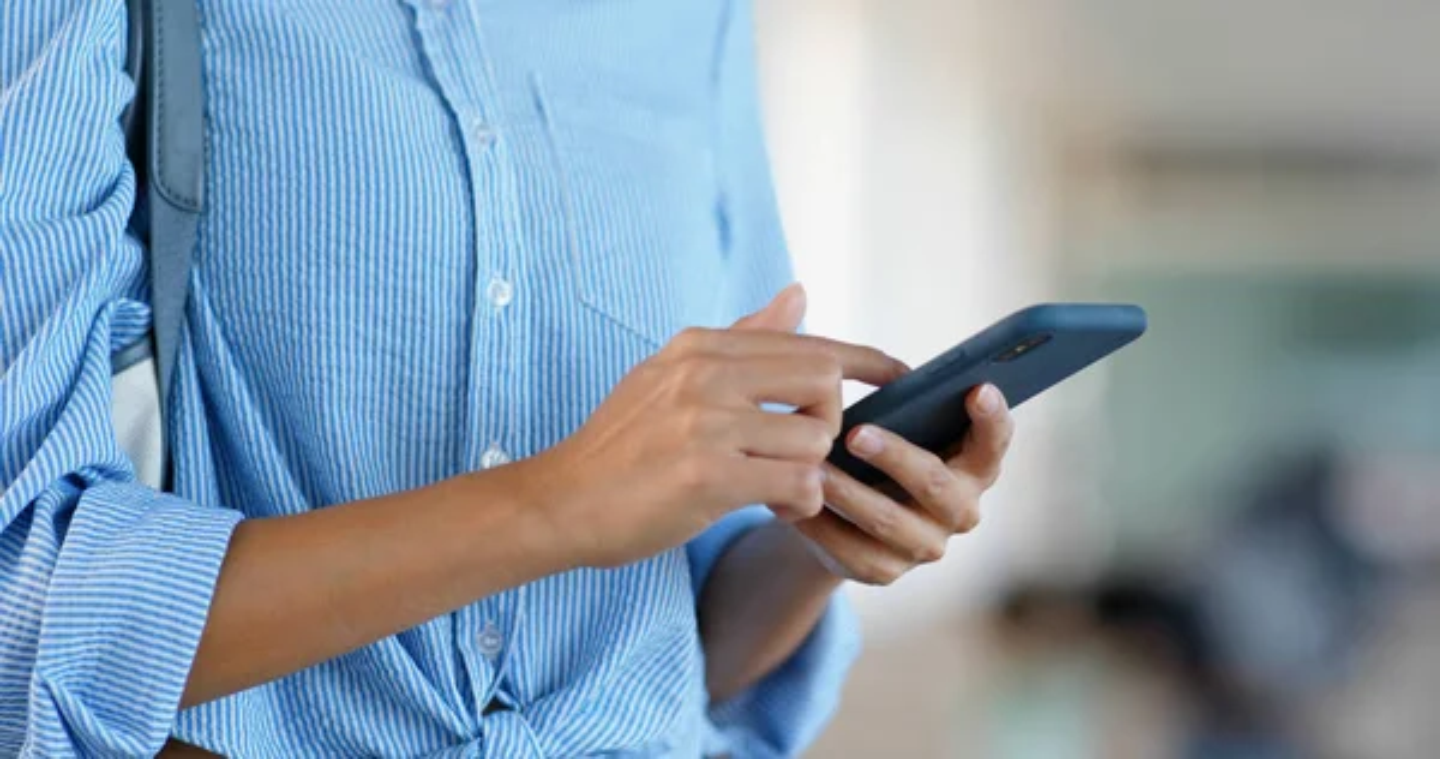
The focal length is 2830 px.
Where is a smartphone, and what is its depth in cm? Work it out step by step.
Pixel: (994, 363)
Opposite edges: (831, 450), (1136, 306)
Span in pixels = sqrt((1136 - 831)**2 + (450 - 306)**2) = 337 px
Physical span ~ 14.0 cm
Distance = focal length * physical span / span in pixels = 2830 * 14.0 / 337 = 117.6 cm
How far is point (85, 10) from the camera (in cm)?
117.0
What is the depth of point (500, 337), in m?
1.25
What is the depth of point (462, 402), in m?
1.25
